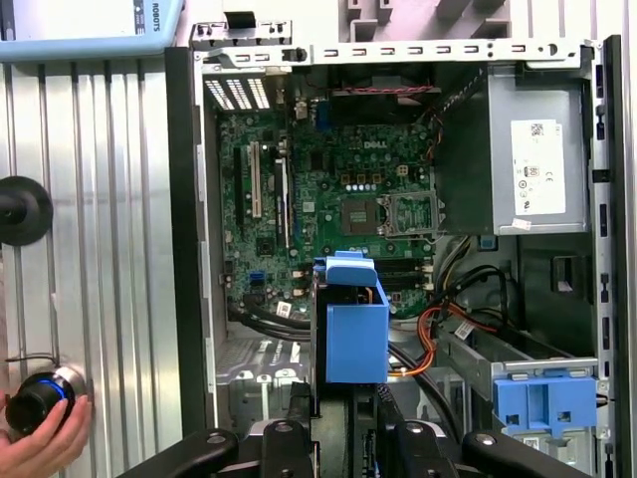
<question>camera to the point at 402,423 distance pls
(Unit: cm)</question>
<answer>approximately 11.4 centimeters</answer>
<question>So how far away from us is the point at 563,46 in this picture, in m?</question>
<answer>approximately 0.306 meters</answer>
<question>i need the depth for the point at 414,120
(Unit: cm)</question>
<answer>approximately 41.7 centimeters</answer>
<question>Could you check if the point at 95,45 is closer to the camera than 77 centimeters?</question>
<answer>yes</answer>
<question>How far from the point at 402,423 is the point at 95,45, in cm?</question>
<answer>approximately 51.0 centimeters</answer>
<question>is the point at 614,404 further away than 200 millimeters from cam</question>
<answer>yes</answer>
